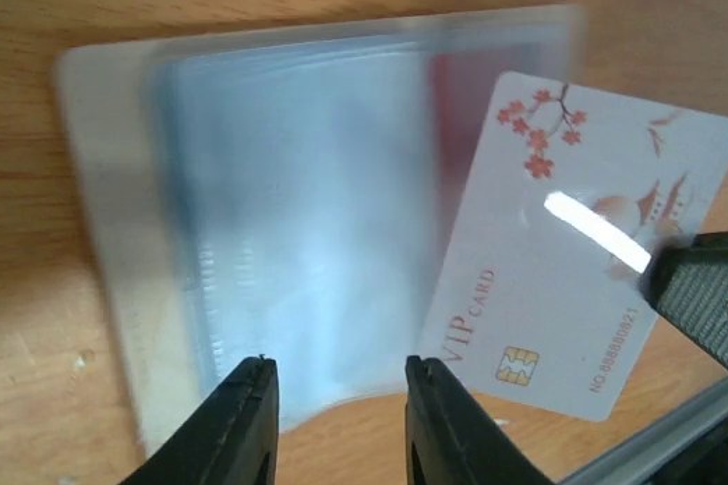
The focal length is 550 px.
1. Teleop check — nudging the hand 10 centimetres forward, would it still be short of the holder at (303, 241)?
nope
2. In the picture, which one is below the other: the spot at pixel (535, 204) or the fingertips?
the fingertips
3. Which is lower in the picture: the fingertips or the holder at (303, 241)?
the fingertips
